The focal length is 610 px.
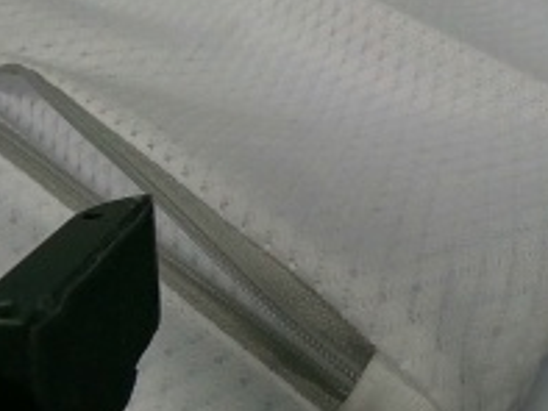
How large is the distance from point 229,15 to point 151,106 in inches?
2.37

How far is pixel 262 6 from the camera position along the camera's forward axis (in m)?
0.211

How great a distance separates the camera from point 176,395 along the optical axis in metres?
0.130

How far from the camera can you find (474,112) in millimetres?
169

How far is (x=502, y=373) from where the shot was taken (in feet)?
0.364

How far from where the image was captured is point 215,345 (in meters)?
0.136

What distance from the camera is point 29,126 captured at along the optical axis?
0.163 meters

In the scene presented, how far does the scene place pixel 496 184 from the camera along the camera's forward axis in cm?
15.4

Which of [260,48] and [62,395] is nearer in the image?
[62,395]

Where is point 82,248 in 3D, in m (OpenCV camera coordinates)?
(-0.024, 0.005, 0.078)

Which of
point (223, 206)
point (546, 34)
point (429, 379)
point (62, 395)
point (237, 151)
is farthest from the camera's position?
point (546, 34)

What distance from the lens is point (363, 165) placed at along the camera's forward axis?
0.162 metres

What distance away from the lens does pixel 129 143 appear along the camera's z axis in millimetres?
150

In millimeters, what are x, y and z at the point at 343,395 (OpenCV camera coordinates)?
(13, 36, 116)

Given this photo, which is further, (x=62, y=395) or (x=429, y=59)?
(x=429, y=59)

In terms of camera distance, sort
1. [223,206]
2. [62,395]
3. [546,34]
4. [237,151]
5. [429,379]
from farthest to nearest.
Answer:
[546,34] → [237,151] → [223,206] → [429,379] → [62,395]

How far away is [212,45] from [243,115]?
0.036 metres

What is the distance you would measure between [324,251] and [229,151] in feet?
0.157

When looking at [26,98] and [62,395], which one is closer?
[62,395]

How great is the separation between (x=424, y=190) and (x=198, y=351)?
0.226 feet

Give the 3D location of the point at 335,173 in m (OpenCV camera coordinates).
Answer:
(0.017, -0.009, 0.161)

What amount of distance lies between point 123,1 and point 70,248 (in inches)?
6.62

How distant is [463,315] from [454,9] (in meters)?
0.127
